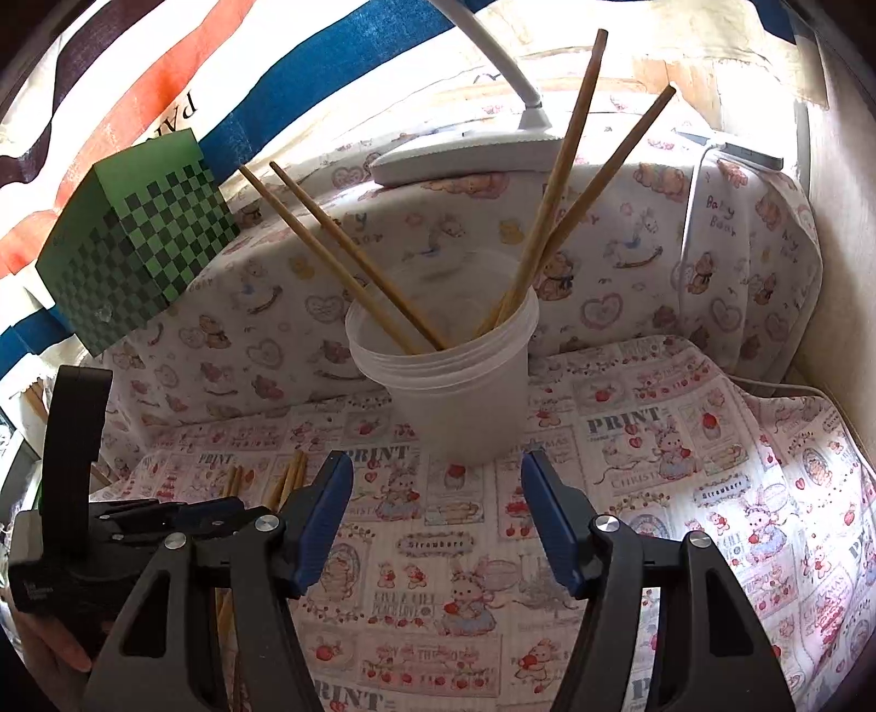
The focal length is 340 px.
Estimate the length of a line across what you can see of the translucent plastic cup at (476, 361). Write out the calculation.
Real span ≈ 12.1 cm
Edges: (397, 267), (525, 419)
Span in the image = √((525 − 397)² + (419 − 267)²) = 199 px
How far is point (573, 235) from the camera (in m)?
0.184
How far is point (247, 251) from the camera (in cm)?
20.0
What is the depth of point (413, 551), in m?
0.171
